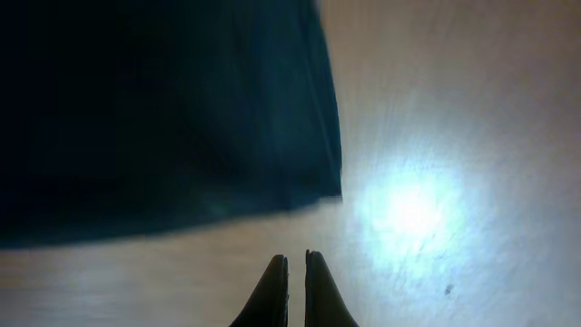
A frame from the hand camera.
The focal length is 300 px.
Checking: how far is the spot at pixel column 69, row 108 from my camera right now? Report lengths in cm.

11.1 centimeters.

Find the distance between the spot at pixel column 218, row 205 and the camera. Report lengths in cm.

12.9 centimeters.

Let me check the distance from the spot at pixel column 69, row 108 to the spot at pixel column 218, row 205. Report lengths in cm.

6.8 centimeters.

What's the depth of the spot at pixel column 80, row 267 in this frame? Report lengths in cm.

13.7 centimeters.

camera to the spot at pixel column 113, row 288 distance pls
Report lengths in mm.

142 millimeters.

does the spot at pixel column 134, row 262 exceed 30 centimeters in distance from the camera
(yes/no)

No.

